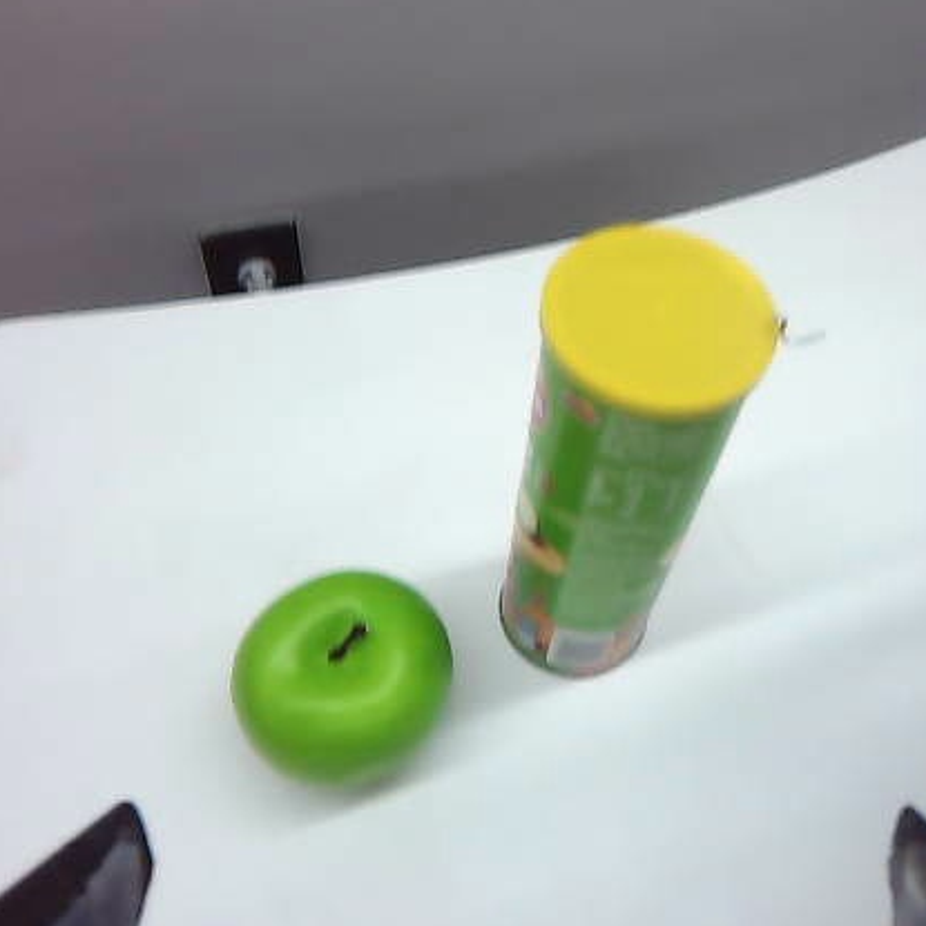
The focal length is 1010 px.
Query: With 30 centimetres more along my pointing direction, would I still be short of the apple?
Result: nope
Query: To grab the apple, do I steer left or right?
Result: left
